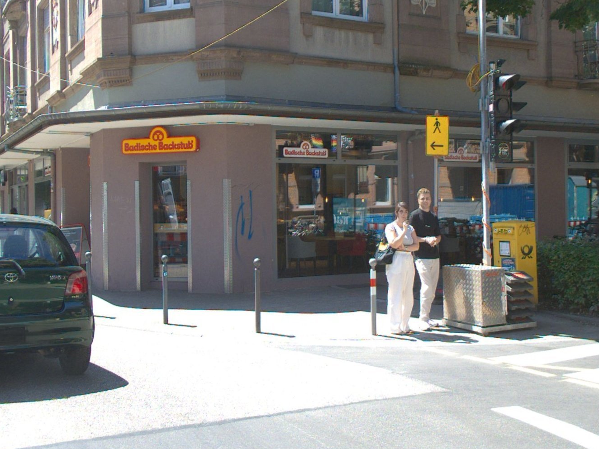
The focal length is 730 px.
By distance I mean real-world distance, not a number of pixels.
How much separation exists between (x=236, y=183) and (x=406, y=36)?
196 inches

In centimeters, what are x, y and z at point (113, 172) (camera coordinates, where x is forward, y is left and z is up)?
(1406, 362, 97)

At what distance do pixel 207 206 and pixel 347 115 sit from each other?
3.04 meters

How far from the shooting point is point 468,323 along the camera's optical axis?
1000cm

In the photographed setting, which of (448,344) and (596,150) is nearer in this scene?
(448,344)

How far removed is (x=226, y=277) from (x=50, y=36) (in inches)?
448

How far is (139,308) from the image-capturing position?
12.1 meters

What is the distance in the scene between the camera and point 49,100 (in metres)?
19.8

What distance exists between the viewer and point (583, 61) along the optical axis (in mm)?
19122

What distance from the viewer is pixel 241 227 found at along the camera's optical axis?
13613 mm

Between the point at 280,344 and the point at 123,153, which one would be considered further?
the point at 123,153

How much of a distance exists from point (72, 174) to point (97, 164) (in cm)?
307

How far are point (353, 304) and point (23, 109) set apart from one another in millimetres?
16481

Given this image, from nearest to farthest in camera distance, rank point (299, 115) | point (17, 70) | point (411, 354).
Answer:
point (411, 354) → point (299, 115) → point (17, 70)

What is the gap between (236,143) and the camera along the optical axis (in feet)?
44.3

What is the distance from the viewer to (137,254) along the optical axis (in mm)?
14006

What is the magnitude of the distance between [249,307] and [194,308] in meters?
0.90

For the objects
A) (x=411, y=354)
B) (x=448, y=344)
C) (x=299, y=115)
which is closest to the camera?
(x=411, y=354)

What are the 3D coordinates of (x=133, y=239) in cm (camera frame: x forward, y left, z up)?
(1406, 322, -28)

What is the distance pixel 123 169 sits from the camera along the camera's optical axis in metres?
14.1

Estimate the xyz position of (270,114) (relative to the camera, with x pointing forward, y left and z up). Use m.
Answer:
(12.61, 0.50, 1.83)

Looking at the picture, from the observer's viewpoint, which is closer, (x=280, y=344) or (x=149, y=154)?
(x=280, y=344)

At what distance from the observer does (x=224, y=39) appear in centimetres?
1348
